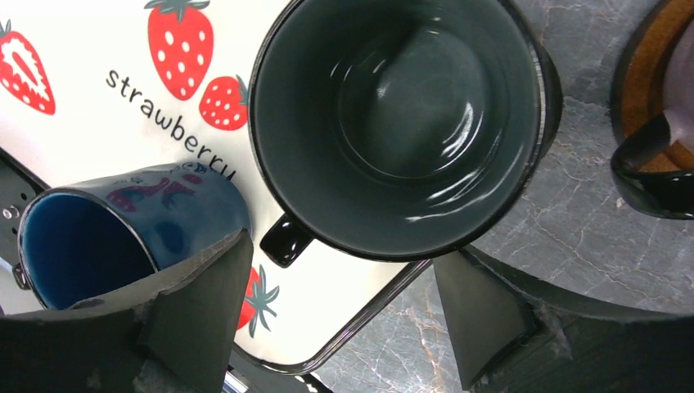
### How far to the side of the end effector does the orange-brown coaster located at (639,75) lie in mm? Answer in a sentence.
Taken left-right from the claw, the orange-brown coaster is located 126 millimetres to the right.

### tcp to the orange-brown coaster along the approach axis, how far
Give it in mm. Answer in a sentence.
Along where the gripper points, the separation between its tips and the orange-brown coaster is 52 millimetres.

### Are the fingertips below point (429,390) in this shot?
No.

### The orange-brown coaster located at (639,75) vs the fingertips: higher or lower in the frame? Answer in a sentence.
In the frame, the orange-brown coaster located at (639,75) appears higher than the fingertips.

